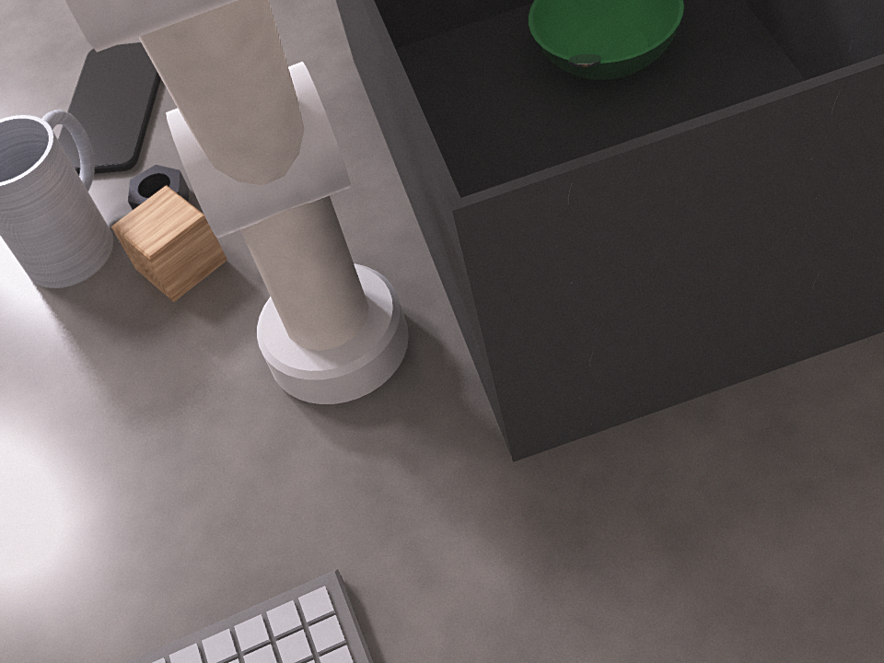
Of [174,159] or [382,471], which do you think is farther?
[174,159]

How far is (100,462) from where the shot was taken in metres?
0.77

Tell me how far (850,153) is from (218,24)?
31.9 cm

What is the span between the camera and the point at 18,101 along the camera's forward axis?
3.308ft

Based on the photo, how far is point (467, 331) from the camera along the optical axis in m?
0.73

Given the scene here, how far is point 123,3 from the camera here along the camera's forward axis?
39.9cm

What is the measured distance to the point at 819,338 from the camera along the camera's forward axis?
0.71 metres

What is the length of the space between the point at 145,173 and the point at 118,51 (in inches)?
6.82

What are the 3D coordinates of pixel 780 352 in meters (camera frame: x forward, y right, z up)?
(0.711, 0.199, -0.012)

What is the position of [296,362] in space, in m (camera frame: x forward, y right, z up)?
(0.746, -0.089, -0.019)

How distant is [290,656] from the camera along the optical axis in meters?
0.65

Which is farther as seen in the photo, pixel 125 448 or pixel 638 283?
pixel 125 448

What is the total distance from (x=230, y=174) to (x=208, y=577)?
244 millimetres

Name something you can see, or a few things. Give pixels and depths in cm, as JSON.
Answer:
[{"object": "mug", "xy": [50, 202], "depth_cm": 81.3}, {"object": "cube", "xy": [169, 243], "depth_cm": 80.9}]

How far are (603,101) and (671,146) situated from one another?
0.34m

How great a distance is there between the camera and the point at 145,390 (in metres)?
0.80

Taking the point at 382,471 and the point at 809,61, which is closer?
the point at 382,471

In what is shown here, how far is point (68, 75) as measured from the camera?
1.02 m
